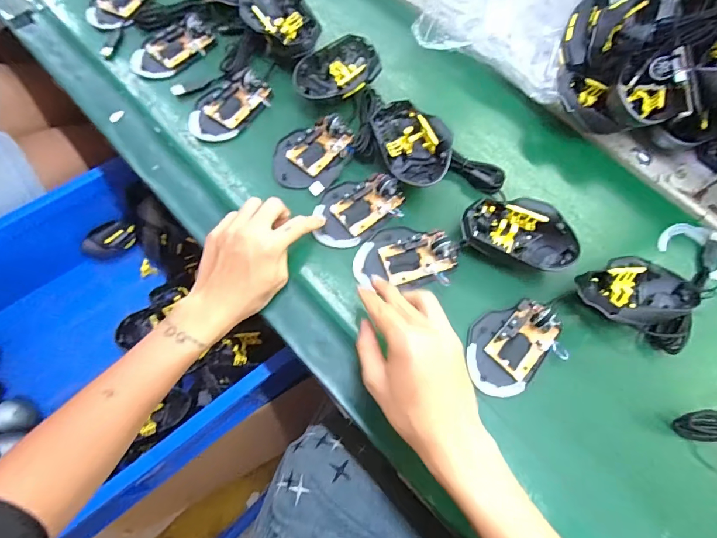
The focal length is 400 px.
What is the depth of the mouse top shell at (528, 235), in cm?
43.5
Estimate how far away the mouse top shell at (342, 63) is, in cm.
49.7
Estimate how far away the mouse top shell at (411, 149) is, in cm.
45.1
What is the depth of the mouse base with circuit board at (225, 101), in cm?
48.2
